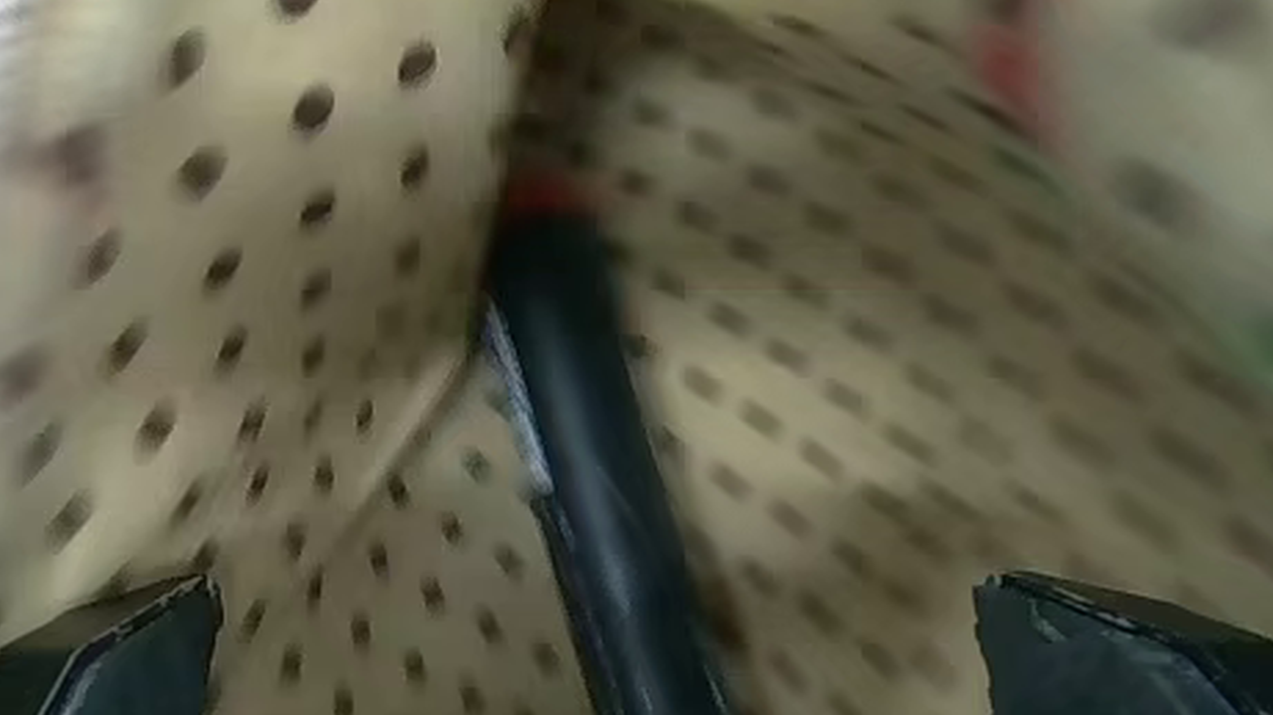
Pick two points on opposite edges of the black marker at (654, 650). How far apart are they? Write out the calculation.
Actual span ~ 1.4 cm
Edge pixels: (584, 671), (700, 637)
Apparent span = sqrt((700 - 584)**2 + (671 - 637)**2) = 121 px
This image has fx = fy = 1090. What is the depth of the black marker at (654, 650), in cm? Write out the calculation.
Distance from the camera = focal length * actual span / apparent span = 1090 * 1.4 / 121 = 12.6 cm
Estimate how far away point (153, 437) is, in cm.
9.0
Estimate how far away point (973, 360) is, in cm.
11.9
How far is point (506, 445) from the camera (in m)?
0.134
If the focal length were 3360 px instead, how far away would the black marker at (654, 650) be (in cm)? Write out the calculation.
Distance from the camera = focal length * actual span / apparent span = 3360 * 1.4 / 121 = 38.9 cm
